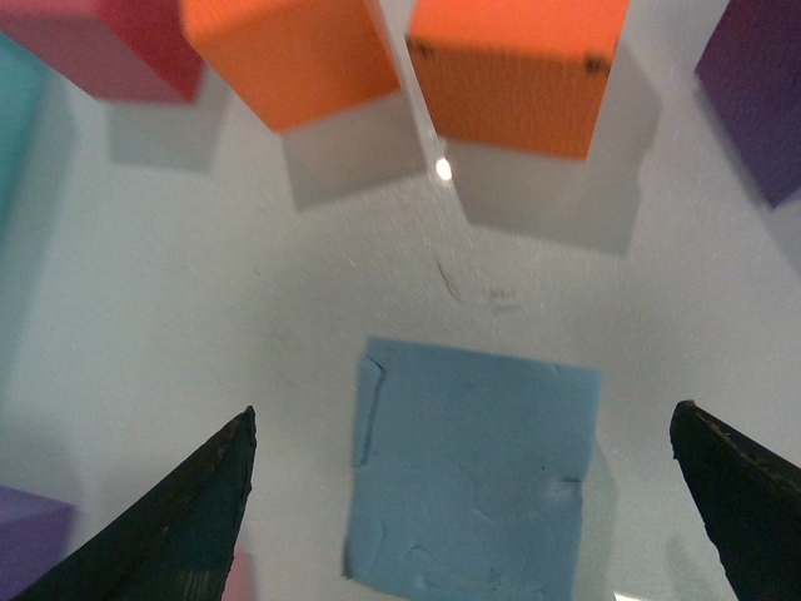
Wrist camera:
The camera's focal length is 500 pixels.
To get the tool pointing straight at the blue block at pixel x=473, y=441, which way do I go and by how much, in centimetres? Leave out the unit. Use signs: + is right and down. [+0.9, +1.5]
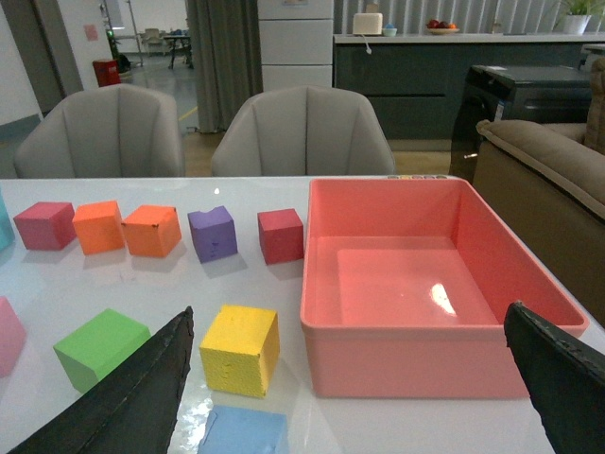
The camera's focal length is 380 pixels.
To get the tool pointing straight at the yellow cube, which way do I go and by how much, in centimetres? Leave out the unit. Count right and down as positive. [-6.7, +19.9]
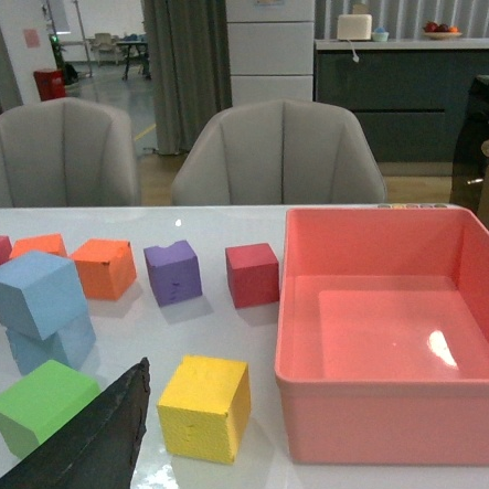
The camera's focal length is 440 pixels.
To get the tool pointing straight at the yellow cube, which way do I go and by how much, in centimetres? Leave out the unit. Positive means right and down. [-6.7, +19.7]
